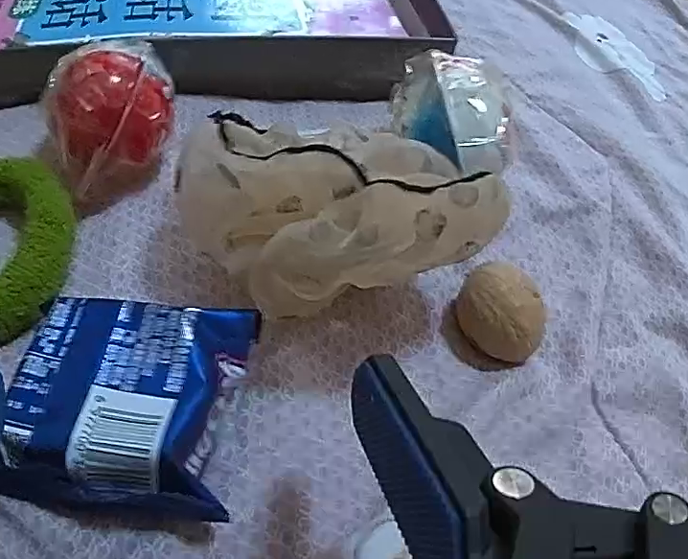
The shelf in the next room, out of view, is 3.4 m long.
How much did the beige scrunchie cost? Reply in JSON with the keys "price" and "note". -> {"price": null, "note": "The price can't be told from the photo."}
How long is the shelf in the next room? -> 3.4 m
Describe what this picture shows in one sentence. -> A gripper reaches over a pale patterned cloth holding a beige scrunchie with a black line on it, a walnut, a blue packet, a fuzzy green ring and two wrapped balls, with part of a box behind them.
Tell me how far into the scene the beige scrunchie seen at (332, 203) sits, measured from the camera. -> ~159 millimetres.
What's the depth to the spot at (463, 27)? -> ~343 millimetres.
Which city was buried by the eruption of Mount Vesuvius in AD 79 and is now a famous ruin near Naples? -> Pompeii
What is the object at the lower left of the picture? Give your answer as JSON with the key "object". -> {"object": "blue packet with a barcode"}
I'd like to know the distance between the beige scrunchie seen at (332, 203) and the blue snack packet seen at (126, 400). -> ~74 millimetres.
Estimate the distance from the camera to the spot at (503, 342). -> ~187 millimetres.
